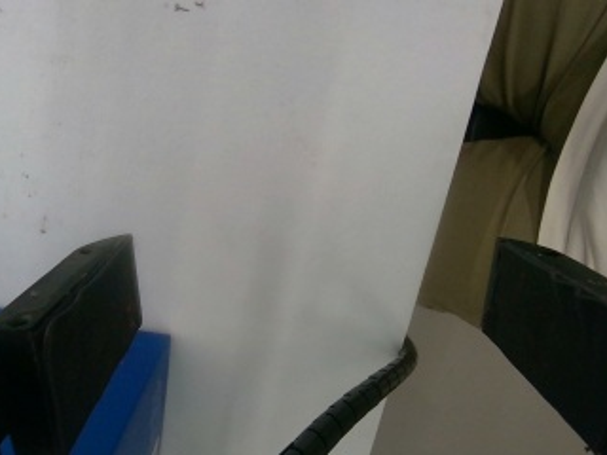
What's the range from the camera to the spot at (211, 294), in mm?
Around 240 mm.

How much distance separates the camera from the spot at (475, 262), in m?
0.361 m, roughly.

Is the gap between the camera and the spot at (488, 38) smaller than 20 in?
yes

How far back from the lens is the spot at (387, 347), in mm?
Depth: 258 mm.

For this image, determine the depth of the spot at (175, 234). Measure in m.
Maybe 0.231 m.

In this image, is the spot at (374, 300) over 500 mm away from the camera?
no

